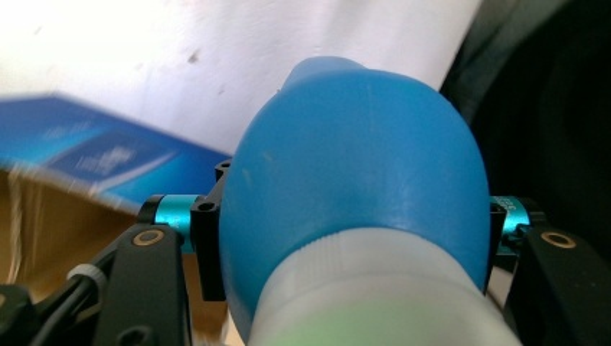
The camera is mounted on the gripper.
Input: So how much further back is the spot at column 94, row 159 than the spot at column 232, row 300, then? In centimetres, please.
Output: 15.0
Input: what is distance of the spot at column 25, row 248 to the camera
In centimetres, please.
Output: 22.0
Input: How far off is the spot at column 25, row 248 from the spot at column 94, row 159? In centimetres, please.
Output: 7.6
